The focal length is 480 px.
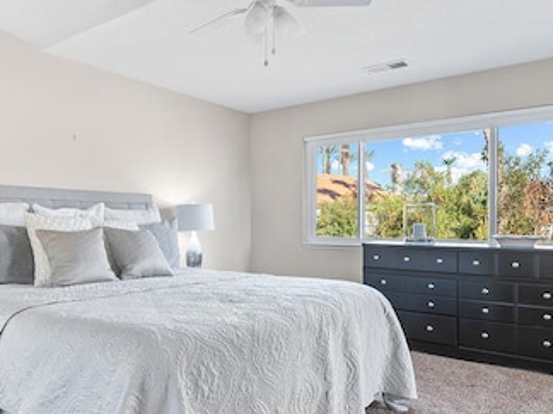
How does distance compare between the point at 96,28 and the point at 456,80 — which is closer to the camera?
the point at 96,28

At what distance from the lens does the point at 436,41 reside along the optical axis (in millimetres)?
3747

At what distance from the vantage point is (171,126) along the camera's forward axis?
15.9ft

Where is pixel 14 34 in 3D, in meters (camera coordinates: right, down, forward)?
(-1.98, -1.29, 3.50)

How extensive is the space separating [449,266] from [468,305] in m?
0.34

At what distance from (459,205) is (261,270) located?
234 cm

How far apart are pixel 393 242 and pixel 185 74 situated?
251 cm

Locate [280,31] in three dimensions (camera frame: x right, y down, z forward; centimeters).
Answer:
(1, -100, 279)

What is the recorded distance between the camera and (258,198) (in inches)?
229

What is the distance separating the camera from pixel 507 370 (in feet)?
12.2

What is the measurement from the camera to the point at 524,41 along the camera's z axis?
12.4 feet

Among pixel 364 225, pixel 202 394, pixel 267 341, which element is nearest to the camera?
pixel 202 394

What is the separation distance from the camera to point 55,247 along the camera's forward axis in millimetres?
2678

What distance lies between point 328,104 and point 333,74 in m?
0.90

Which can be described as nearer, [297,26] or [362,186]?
[297,26]

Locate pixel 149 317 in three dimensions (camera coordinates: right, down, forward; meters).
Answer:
(-0.50, 0.43, 1.79)

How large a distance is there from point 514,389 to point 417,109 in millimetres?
2652

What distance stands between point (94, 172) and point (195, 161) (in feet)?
4.21

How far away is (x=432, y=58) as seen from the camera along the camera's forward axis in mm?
4103

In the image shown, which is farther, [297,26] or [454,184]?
[454,184]

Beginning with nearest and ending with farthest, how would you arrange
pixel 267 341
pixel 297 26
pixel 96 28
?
pixel 267 341
pixel 297 26
pixel 96 28

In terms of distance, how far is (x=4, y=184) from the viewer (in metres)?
3.38

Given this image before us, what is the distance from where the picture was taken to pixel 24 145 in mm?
3543
